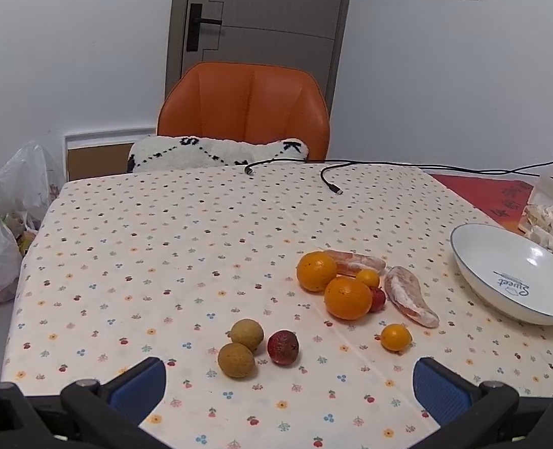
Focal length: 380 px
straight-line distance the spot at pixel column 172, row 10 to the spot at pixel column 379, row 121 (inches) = 42.2
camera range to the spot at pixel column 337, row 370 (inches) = 10.9
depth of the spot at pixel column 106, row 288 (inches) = 13.1
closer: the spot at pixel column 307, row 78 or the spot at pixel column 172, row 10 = spot at pixel column 307, row 78
